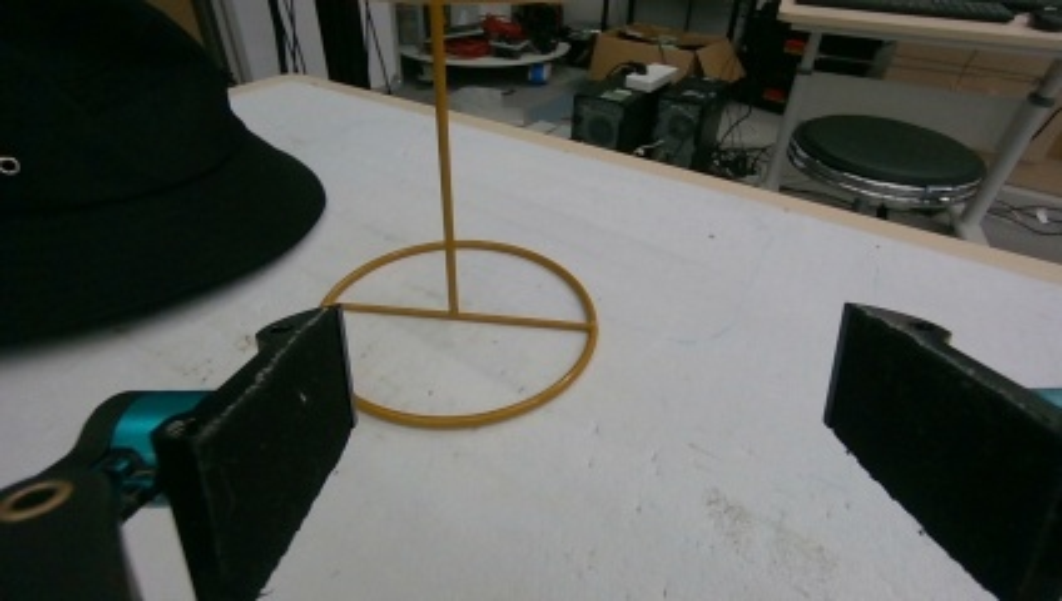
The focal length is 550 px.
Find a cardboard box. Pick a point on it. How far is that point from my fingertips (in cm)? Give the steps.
Where the fingertips would meet: pixel (573, 331), depth: about 11.2 cm
Cardboard box: pixel (697, 53), depth: about 234.6 cm
Forward = object depth - fingertip depth = 234.6 - 11.2 = 223.4 cm
Right of the fingertips: about 71.5 cm
Down from the fingertips: about -107.1 cm
Distance = sqrt(forward^2 + right^2 + down^2) = sqrt(223.4^2 + 71.5^2 + (-107.1)^2) = 257.9 cm
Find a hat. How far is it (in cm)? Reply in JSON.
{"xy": [156, 204], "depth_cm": 33.1}
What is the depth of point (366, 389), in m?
0.265
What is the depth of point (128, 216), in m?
0.319
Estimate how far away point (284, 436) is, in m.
0.070
